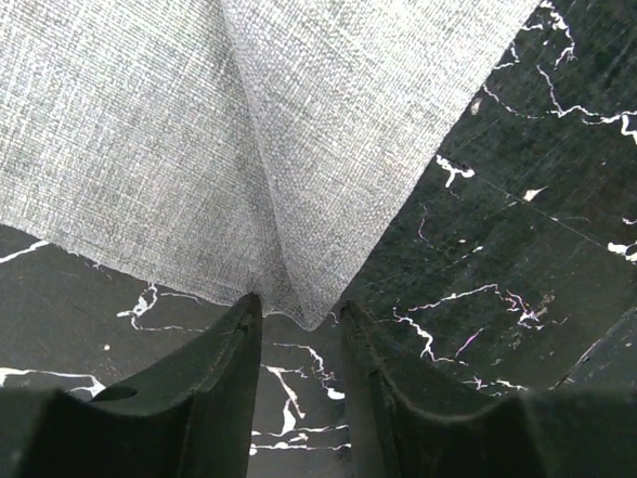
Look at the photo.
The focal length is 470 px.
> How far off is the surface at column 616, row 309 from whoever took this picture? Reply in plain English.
The surface at column 616, row 309 has a depth from the camera of 0.215 metres.
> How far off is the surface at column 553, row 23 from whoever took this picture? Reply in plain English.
The surface at column 553, row 23 has a depth from the camera of 0.133 metres.
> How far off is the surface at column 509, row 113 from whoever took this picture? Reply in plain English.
The surface at column 509, row 113 has a depth from the camera of 0.144 metres.
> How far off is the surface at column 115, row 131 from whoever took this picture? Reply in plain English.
The surface at column 115, row 131 has a depth from the camera of 0.112 metres.
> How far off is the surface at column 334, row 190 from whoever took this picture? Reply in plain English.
The surface at column 334, row 190 has a depth from the camera of 0.134 metres.
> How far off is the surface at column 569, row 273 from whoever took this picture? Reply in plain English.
The surface at column 569, row 273 has a depth from the camera of 0.192 metres.
